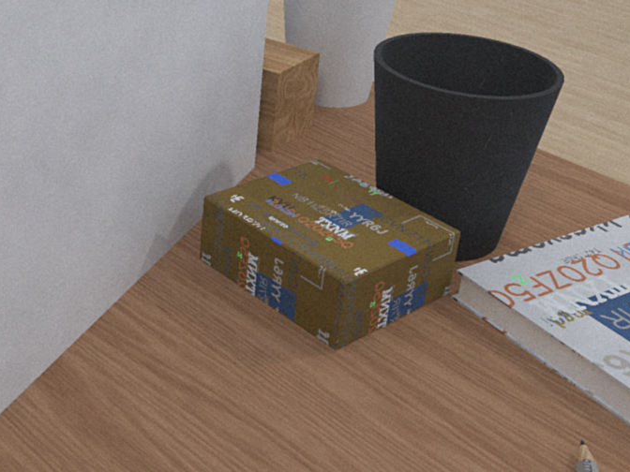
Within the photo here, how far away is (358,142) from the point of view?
0.56 metres

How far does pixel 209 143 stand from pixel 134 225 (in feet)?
0.23

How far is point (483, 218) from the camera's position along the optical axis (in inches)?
17.53

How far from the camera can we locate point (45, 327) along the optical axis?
0.35m

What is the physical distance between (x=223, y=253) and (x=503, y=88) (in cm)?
15.8

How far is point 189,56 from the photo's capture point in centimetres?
40.9

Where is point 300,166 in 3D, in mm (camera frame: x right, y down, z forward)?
(-7, -32, 454)

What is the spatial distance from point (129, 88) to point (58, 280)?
0.07 meters

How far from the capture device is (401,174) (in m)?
0.44

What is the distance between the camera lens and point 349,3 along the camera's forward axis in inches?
22.27

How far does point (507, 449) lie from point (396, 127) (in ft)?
0.49

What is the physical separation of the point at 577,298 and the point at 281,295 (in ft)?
0.40

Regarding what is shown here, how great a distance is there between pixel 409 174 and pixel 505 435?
13.0cm

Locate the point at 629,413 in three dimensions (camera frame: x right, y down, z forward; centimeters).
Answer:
(11.4, 6.4, 36.8)

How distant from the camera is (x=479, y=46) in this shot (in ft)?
1.56

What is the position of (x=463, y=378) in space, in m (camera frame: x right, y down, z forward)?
(0.056, 0.054, 0.380)

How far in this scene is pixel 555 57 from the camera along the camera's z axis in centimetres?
284.4

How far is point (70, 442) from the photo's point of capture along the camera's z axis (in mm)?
327
